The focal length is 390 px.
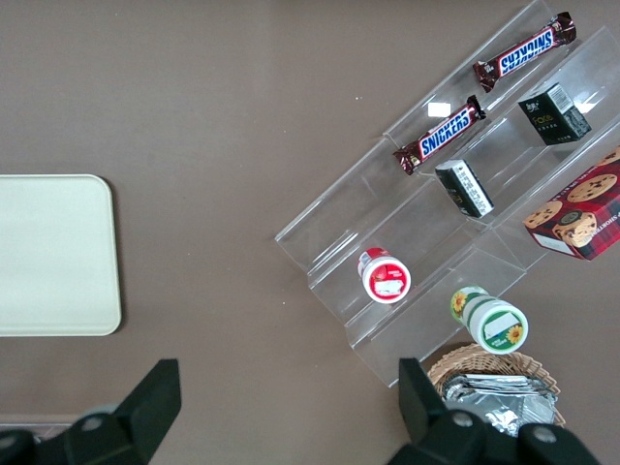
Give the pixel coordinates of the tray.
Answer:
[53, 255]

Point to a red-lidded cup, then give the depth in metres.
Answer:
(386, 275), 0.406 metres

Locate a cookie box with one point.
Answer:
(579, 216)

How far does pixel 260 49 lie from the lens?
570mm

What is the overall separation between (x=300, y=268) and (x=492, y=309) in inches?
12.33

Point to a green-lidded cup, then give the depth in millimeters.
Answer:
(489, 320), 378 millimeters

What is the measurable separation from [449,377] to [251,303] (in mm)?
337

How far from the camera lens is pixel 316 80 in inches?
22.67

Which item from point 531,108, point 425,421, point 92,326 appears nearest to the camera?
point 425,421

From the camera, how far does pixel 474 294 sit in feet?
1.400

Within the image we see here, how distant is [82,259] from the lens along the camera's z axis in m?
0.620

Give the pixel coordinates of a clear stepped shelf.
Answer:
(387, 232)

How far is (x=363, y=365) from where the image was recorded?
2.104ft

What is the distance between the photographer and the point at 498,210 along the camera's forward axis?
0.563 m

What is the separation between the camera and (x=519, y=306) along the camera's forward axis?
0.622 meters

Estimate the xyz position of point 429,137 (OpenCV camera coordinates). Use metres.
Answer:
(0.148, -0.120, 0.500)

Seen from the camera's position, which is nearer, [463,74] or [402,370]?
[402,370]

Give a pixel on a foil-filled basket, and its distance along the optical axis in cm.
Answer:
[496, 382], 58.0 cm

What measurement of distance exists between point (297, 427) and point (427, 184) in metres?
0.462

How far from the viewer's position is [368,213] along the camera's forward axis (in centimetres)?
60.2

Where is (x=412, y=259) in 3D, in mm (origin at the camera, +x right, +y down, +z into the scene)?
(153, 47, 612)

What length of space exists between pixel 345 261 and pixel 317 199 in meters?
0.106

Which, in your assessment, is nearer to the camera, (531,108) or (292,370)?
(531,108)
